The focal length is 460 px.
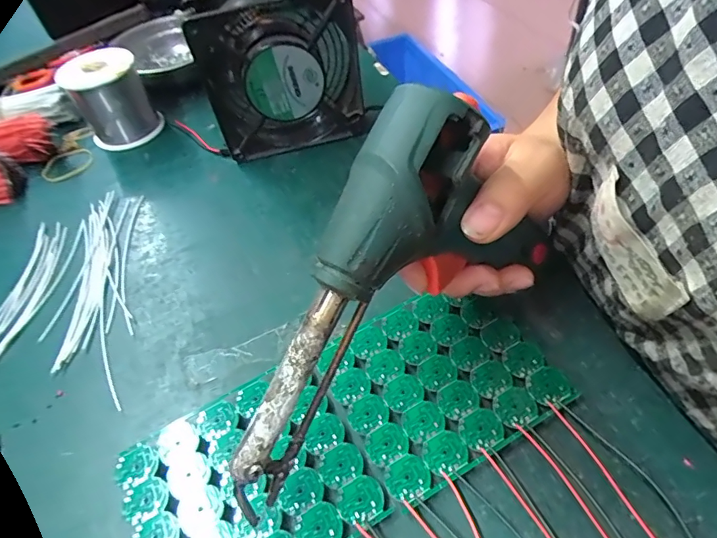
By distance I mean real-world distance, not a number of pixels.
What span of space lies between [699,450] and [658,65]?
0.176 m

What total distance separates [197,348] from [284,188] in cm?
15.3

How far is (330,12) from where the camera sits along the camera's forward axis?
322 mm

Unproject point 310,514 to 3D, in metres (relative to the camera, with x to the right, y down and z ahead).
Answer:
(-0.022, 0.111, 0.208)

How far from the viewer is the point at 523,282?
0.773ft

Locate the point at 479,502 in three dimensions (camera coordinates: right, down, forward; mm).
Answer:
(56, 108, 212)

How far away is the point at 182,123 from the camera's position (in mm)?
453

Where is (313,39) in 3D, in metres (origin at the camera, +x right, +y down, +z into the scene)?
(-0.033, -0.169, 0.337)

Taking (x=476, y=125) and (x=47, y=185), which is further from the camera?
(x=47, y=185)

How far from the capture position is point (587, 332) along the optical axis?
26.3 centimetres

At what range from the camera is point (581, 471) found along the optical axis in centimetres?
21.6

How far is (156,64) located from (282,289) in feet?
1.284

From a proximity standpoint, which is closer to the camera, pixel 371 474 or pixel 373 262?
pixel 373 262

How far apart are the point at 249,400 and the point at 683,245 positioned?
208 mm

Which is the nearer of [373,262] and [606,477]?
[373,262]

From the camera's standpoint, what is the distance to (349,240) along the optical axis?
0.555 ft

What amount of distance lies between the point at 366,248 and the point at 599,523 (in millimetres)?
162

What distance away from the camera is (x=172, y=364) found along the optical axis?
274 mm

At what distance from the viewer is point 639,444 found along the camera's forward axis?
8.75 inches

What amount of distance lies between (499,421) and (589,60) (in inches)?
6.61

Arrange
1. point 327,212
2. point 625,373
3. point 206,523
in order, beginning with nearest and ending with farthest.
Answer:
point 206,523, point 625,373, point 327,212

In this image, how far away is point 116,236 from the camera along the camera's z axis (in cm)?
35.1

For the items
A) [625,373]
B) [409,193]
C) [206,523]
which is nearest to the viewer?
[409,193]
